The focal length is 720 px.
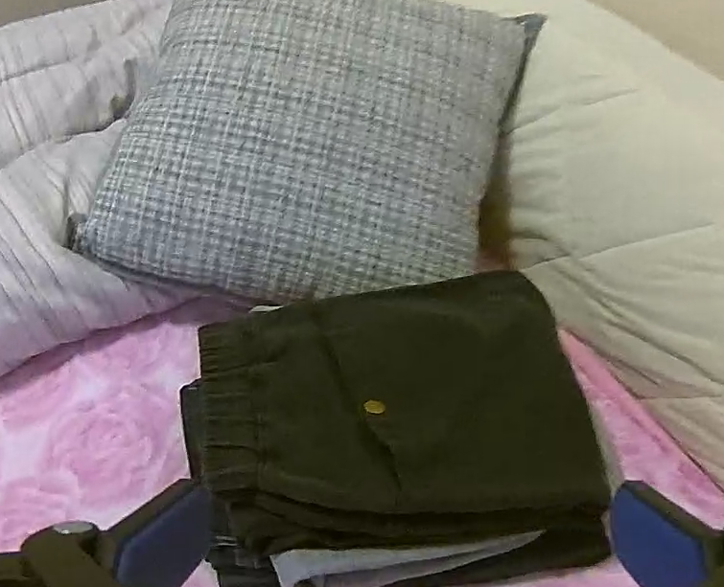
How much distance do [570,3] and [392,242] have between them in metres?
0.393

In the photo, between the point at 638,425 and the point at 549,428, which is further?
the point at 638,425

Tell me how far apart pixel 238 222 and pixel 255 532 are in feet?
0.939

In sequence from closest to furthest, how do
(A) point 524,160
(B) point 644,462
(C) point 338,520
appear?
(C) point 338,520
(B) point 644,462
(A) point 524,160

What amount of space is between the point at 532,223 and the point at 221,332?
0.362 m

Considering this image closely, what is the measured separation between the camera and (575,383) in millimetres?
572

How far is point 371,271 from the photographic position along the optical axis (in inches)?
26.14

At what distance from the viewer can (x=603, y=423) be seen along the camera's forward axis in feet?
2.070

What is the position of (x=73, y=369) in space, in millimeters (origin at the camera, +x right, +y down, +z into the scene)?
(-292, 74, 688)

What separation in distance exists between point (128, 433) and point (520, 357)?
360 millimetres

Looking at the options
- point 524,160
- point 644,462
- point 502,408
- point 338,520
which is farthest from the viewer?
point 524,160

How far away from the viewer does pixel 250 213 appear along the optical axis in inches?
25.60

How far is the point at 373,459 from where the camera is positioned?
0.503 metres

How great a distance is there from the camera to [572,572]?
21.85 inches

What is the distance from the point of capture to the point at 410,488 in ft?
1.590

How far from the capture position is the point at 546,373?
0.575 m

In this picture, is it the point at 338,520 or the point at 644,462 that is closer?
the point at 338,520

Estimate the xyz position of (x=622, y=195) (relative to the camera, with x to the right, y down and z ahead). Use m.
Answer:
(0.256, -0.099, 0.679)

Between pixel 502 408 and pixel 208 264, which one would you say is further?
pixel 208 264

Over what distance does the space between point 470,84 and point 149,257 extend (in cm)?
35.8

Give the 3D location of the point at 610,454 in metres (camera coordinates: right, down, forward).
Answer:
(0.204, 0.132, 0.562)

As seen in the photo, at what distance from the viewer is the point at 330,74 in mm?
667

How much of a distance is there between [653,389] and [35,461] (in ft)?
1.943
